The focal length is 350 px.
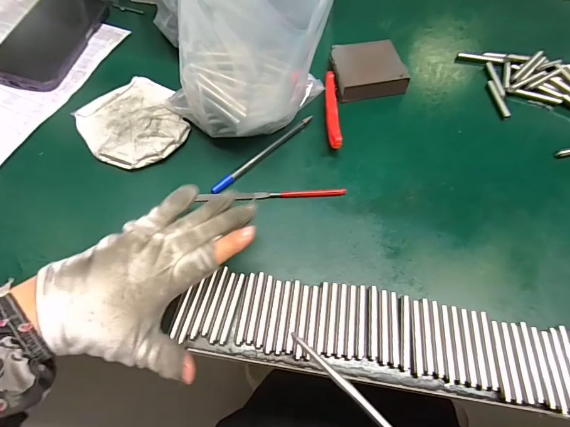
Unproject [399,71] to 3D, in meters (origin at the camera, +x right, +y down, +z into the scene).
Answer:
(0.132, -0.165, 0.409)

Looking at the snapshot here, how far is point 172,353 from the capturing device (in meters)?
0.23

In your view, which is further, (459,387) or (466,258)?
(466,258)

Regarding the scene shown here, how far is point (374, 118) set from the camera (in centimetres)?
40.3

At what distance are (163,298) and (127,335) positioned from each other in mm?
31

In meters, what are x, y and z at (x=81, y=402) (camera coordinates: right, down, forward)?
(-0.485, 0.453, 0.844)

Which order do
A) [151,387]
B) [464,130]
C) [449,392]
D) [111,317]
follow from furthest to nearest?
1. [151,387]
2. [464,130]
3. [449,392]
4. [111,317]

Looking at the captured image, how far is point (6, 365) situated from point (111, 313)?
0.06 meters

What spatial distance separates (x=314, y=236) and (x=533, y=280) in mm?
200

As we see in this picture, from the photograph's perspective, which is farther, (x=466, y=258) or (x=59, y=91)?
(x=59, y=91)

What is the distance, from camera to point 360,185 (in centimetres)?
35.6

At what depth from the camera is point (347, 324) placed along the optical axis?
0.28 m

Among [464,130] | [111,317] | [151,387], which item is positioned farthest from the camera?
[151,387]

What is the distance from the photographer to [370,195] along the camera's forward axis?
1.153 feet

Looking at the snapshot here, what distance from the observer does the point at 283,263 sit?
312mm

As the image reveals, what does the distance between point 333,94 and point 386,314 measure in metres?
0.25

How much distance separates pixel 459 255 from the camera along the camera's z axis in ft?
1.07

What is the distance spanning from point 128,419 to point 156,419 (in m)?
0.07

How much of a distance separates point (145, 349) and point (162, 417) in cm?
84.3

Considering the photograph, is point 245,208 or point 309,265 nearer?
point 245,208

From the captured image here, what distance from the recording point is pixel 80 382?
852mm

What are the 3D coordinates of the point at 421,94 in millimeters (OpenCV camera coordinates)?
(166, -145, 429)

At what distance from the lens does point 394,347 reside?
277 millimetres
